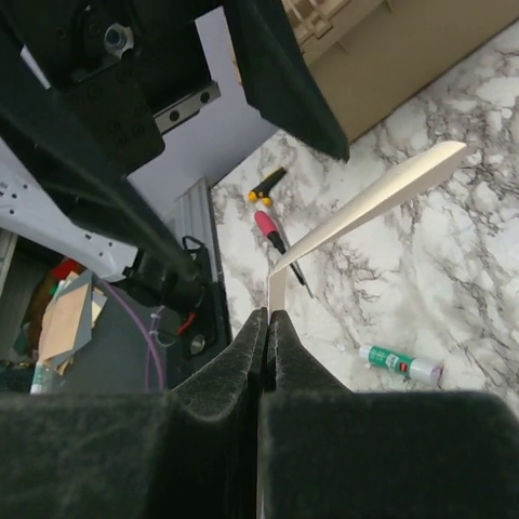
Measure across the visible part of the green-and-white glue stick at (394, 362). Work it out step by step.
Real size: about 8.2 cm
Opposite edges: (360, 353), (440, 375)
Size in the image = sqrt((440 - 360)^2 + (375 - 353)^2) = 83 px
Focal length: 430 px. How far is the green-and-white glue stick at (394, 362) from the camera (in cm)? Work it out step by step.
Depth = focal length * real size / size in the image = 430 * 8.2 / 83 = 42.5 cm
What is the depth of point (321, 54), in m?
0.489
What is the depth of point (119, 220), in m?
0.184
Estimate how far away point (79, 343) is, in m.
0.869
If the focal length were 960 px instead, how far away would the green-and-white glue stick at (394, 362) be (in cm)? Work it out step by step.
Depth = focal length * real size / size in the image = 960 * 8.2 / 83 = 94.8 cm
